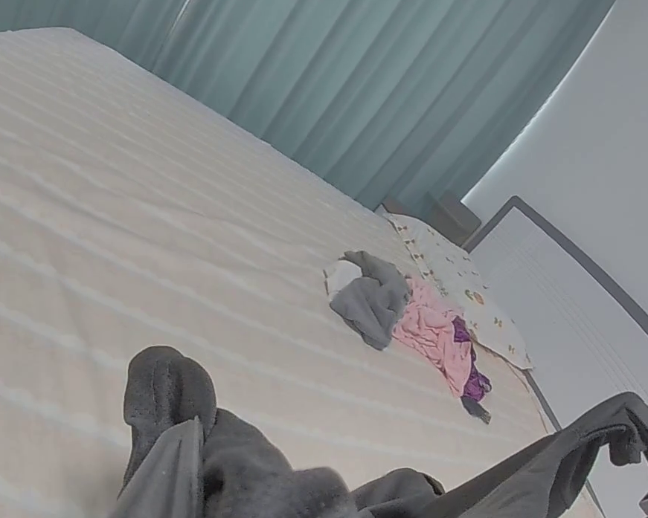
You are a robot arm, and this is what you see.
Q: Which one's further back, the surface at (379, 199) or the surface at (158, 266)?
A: The surface at (379, 199)
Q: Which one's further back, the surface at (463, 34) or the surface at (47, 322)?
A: The surface at (463, 34)
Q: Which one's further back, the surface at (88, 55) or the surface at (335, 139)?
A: The surface at (335, 139)
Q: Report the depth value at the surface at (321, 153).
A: Around 181 cm
